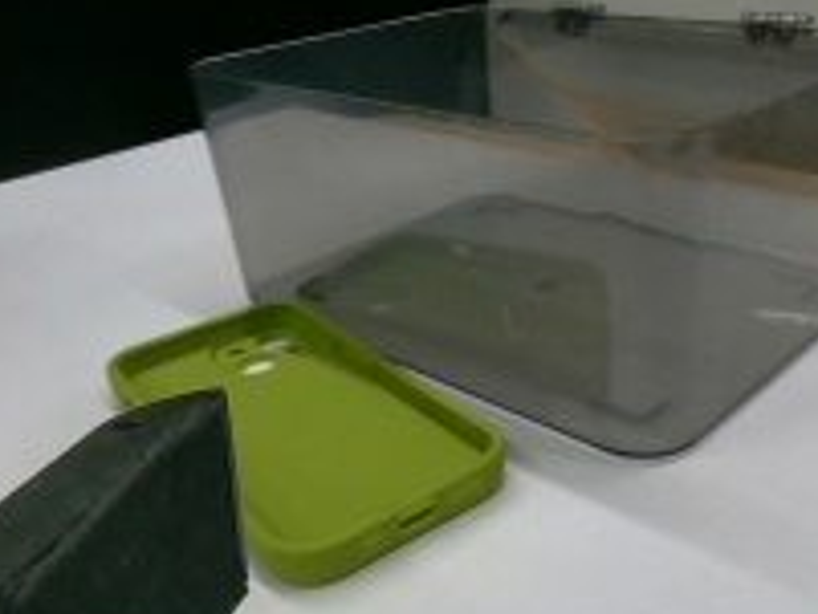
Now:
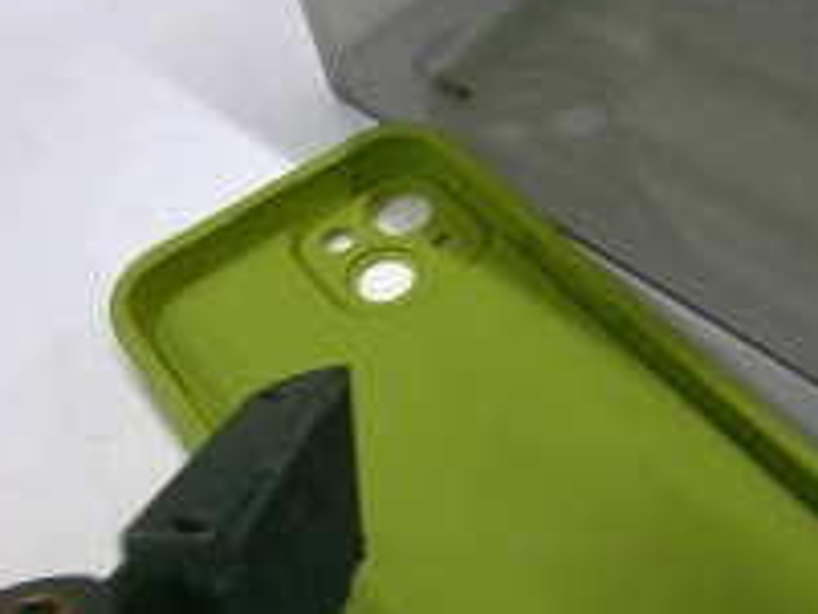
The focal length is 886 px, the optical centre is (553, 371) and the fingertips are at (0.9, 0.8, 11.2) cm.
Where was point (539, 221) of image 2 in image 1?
[346, 337]
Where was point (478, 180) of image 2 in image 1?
[316, 322]
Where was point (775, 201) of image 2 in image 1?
[475, 334]
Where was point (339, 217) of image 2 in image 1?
[240, 343]
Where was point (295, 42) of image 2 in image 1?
[233, 281]
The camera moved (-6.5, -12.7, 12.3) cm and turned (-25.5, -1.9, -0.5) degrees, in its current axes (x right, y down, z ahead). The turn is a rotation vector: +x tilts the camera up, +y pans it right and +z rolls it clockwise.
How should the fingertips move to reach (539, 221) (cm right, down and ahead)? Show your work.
Match in image 1: (346, 337)
Lens distortion: small
Corrected for the turn = (346, 337) rotated by (25.5, 1.9, 0.5) degrees = (355, -94)
Shift in y = -94 - 221 = -315 px
Pixels from centre = -94 - 371 = -465 px
Depth = (focal length * move down - pixels from centre * move ahead) / shift = (886 * (-12.7) - (-465) * 12.3) / (-315) = (-11252.2 - (-5719.5)) / (-315) = -5532.7 / (-315) = 17.6 cm
Right of the camera = (x - centre x) * depth / focal length = (539 - 553) * 17.6 / 886 = -0.3 cm
Down from the camera = (y - centre y) * depth / focal length = (221 - 371) * 17.6 / 886 = -3.0 cm
Offset = (right, down, depth) - fingertips = (-0.3, -3.0, 17.6) - (0.9, 0.8, 11.2) = (-1.2, -3.8, 6.4) cm
Between the fingers? no
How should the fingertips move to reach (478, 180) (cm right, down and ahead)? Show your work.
Match in image 1: (316, 322)
Lens distortion: small
Corrected for the turn = (316, 322) rotated by (25.5, 1.9, 0.5) degrees = (320, -113)
Shift in y = -113 - 180 = -293 px
Pixels from centre = -113 - 371 = -484 px
Depth = (focal length * move down - pixels from centre * move ahead) / shift = (886 * (-12.7) - (-484) * 12.3) / (-293) = (-11252.2 - (-5953.2)) / (-293) = -5299 / (-293) = 18.1 cm
Right of the camera = (x - centre x) * depth / focal length = (478 - 553) * 18.1 / 886 = -1.5 cm
Down from the camera = (y - centre y) * depth / focal length = (180 - 371) * 18.1 / 886 = -3.9 cm
Offset = (right, down, depth) - fingertips = (-1.5, -3.9, 18.1) - (0.9, 0.8, 11.2) = (-2.4, -4.7, 6.9) cm
Between the fingers? no
